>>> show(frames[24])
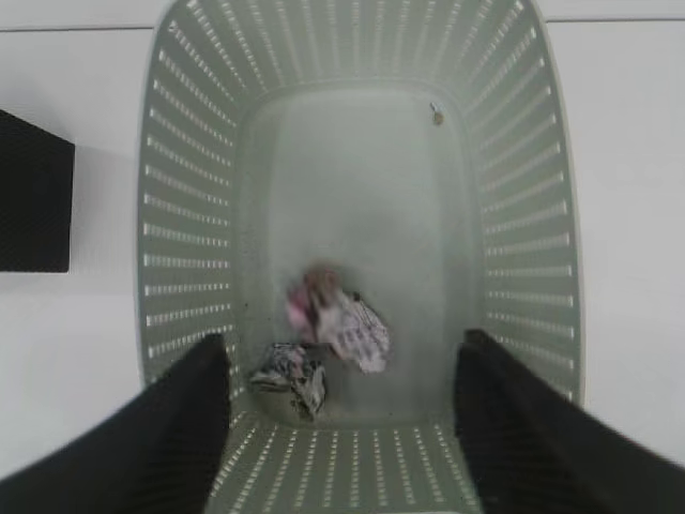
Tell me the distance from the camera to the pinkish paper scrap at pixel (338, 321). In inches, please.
10.4 inches from the camera.
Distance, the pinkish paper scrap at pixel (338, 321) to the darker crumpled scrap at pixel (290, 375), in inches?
The distance is about 1.4 inches.
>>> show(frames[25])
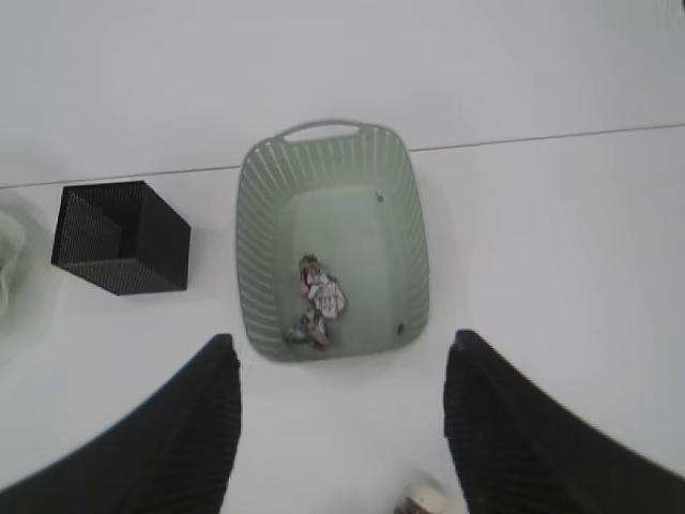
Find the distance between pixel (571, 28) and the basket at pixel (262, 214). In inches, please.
It's about 15.6 inches.
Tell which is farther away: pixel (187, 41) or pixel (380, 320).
Pixel (187, 41), it's more distant.
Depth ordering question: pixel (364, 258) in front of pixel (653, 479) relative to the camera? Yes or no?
no
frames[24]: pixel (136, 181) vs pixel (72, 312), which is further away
Pixel (72, 312) is further away.
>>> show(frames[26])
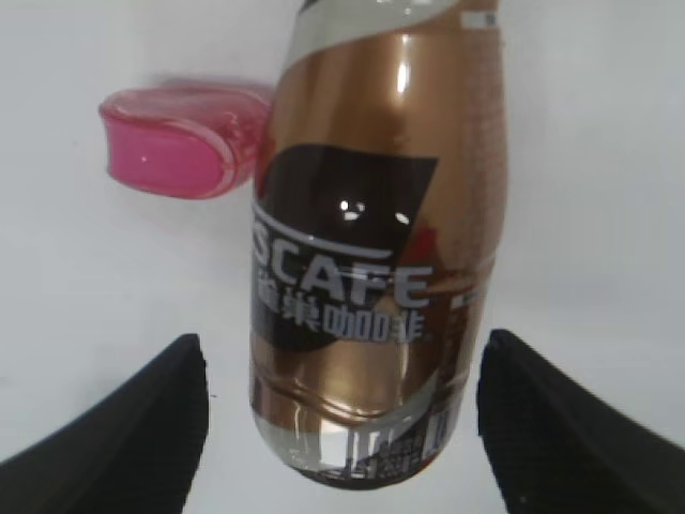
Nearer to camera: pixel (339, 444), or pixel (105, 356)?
pixel (339, 444)
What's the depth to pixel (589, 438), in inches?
Maybe 3.0 inches.
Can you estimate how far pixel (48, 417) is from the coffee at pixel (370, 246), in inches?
Looks like 7.2 inches.
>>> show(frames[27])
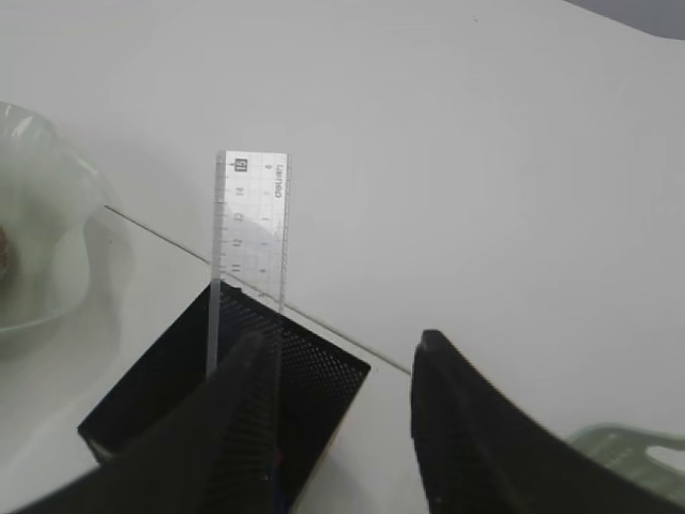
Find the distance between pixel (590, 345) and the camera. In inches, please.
Approximately 13.8 inches.
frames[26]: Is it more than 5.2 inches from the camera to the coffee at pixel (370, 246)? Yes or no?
no
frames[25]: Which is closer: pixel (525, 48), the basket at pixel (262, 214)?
The basket at pixel (262, 214) sits closer.
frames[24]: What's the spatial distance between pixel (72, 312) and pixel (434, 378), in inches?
It's about 7.6 inches.
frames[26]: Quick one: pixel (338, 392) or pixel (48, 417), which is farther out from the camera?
Pixel (48, 417) is farther.
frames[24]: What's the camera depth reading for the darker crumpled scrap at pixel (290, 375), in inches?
Estimated at 10.1 inches.
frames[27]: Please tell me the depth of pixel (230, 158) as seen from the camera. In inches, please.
Roughly 7.9 inches from the viewpoint.
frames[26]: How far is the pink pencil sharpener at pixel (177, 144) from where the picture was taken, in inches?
Approximately 4.6 inches.
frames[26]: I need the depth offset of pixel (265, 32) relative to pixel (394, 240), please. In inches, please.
1.6 inches.
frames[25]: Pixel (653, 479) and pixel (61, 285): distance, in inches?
Roughly 22.7 inches.
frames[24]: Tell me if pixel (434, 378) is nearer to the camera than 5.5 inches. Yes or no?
no
